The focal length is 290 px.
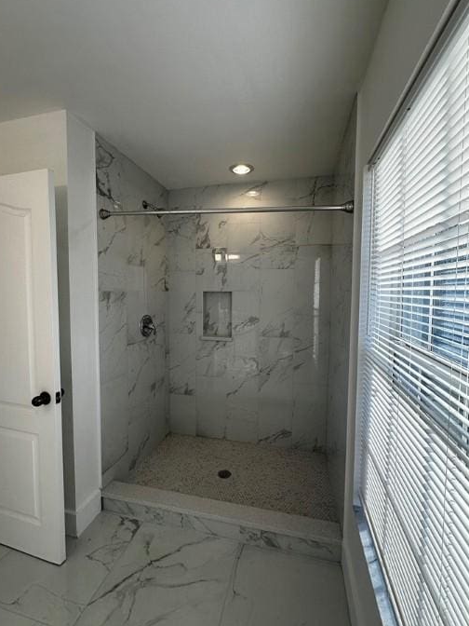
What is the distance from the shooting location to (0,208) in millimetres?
1480

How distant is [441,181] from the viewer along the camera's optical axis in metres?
0.69

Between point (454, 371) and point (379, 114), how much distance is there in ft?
3.22

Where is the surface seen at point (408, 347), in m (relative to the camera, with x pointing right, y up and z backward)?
(0.52, -0.10, -0.90)

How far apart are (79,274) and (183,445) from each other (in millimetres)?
1839

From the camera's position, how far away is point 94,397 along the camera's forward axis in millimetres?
1852

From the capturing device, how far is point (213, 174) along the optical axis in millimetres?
2441

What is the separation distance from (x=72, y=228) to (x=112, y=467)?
1.61 metres

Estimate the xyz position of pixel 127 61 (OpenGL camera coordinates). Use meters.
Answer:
(-0.46, 1.07, -1.19)

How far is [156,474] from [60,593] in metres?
0.89

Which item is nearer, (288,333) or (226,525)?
(226,525)

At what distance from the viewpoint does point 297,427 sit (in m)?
2.68

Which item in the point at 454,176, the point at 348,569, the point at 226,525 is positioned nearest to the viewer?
the point at 454,176

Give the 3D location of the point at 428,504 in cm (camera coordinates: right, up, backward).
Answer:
(45, -44, -70)

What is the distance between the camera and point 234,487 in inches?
84.2

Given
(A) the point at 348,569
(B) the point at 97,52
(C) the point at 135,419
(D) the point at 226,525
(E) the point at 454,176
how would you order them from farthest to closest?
1. (C) the point at 135,419
2. (D) the point at 226,525
3. (A) the point at 348,569
4. (B) the point at 97,52
5. (E) the point at 454,176

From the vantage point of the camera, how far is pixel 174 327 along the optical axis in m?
2.86

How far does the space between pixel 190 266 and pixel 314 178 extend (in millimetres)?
1355

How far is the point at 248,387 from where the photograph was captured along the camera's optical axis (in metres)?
2.76

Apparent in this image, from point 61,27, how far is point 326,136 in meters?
1.45

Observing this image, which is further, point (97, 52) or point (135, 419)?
point (135, 419)

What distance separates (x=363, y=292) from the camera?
53.2 inches

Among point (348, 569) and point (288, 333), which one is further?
point (288, 333)
